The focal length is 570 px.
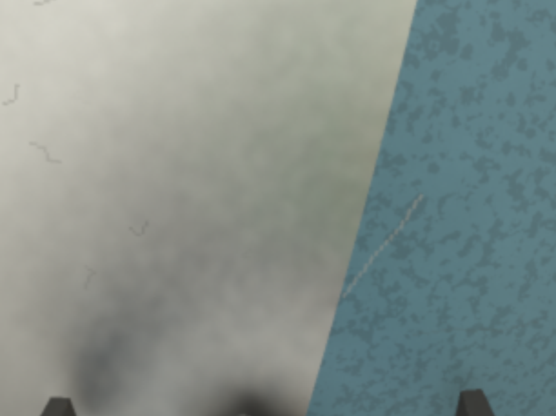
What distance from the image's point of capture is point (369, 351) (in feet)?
0.450

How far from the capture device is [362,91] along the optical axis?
108mm

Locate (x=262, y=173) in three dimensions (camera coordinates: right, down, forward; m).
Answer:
(-0.003, -0.007, 0.115)

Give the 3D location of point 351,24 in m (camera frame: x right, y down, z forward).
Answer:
(0.013, -0.034, 0.102)

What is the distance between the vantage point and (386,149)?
114 mm

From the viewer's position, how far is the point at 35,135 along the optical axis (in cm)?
10.9

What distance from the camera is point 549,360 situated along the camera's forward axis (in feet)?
0.467

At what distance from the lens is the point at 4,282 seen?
0.125 metres

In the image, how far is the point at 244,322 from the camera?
0.132m

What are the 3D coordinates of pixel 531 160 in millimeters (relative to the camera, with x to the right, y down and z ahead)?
(55, -11, 116)

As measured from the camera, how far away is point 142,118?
0.109 metres

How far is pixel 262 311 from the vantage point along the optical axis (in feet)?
0.428
